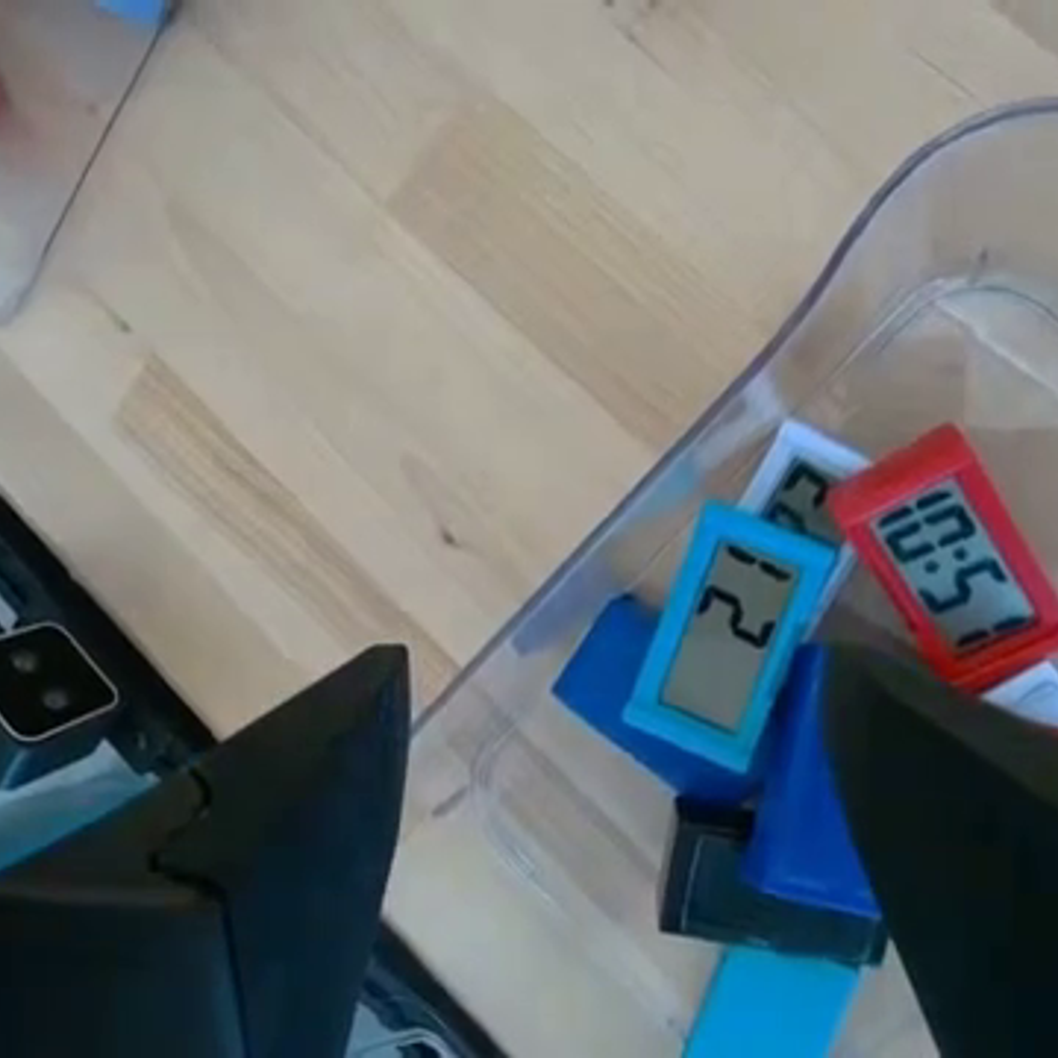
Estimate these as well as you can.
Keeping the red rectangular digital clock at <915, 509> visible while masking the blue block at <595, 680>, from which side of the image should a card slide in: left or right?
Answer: left
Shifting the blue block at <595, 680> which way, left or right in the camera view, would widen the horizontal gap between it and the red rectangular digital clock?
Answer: left
